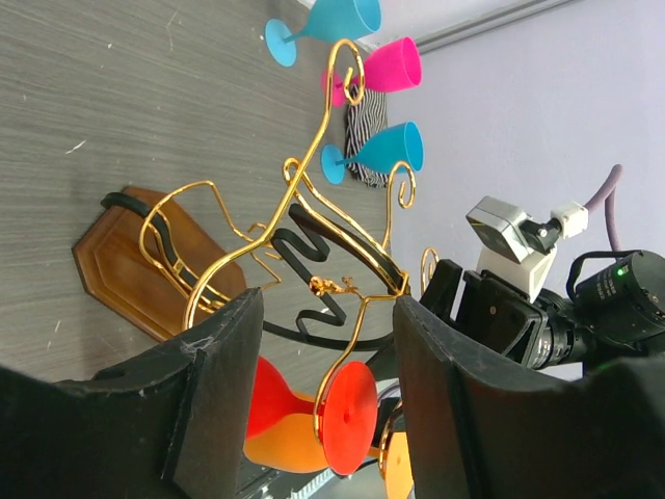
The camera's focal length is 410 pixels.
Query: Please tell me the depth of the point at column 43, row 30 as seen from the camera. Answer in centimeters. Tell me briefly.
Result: The estimated depth of the point at column 43, row 30 from the camera is 38.1 cm.
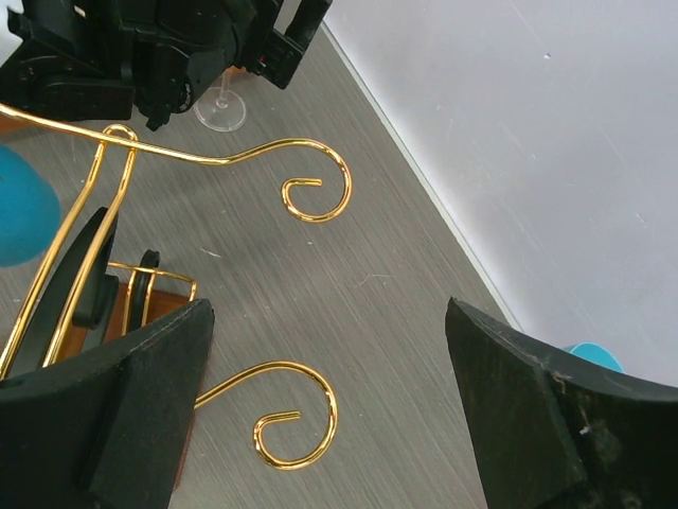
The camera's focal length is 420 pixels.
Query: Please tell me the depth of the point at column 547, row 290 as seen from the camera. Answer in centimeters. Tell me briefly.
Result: The estimated depth of the point at column 547, row 290 from the camera is 55.7 cm.
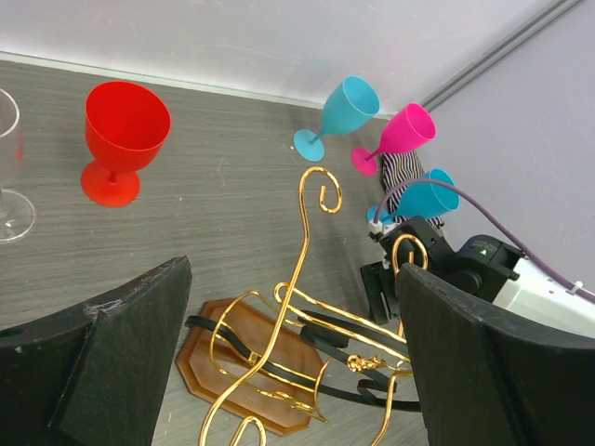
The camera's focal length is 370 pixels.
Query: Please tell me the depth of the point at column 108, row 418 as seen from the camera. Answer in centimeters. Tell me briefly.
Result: The estimated depth of the point at column 108, row 418 from the camera is 8.5 cm.
